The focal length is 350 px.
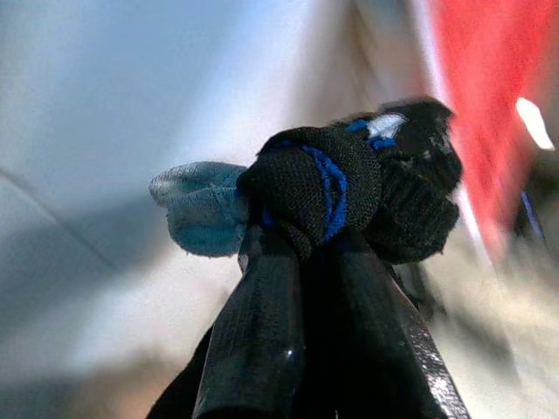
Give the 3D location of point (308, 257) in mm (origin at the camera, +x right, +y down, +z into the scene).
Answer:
(6, 11, 77)

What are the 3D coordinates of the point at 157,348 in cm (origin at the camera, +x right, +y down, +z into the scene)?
(-9.7, 11.4, 28.2)

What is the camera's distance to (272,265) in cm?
6.7

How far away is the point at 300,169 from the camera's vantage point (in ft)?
0.27

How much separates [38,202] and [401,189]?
0.26 metres

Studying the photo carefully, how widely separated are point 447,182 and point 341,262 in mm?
59

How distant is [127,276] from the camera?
24.6 centimetres

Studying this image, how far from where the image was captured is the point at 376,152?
0.10 metres

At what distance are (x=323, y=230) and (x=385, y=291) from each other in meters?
0.02

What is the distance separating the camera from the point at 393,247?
102 millimetres

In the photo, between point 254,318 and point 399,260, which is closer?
point 254,318

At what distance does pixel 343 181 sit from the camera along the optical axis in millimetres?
83

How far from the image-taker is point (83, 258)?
0.817 ft

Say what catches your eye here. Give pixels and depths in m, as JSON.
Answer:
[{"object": "dark sock", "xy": [350, 187], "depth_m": 0.083}]

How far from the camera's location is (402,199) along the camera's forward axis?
0.10 metres

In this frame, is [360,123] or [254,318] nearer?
[254,318]

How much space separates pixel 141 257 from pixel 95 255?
0.03 m

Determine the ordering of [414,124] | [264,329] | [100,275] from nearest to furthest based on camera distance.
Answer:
[264,329], [414,124], [100,275]
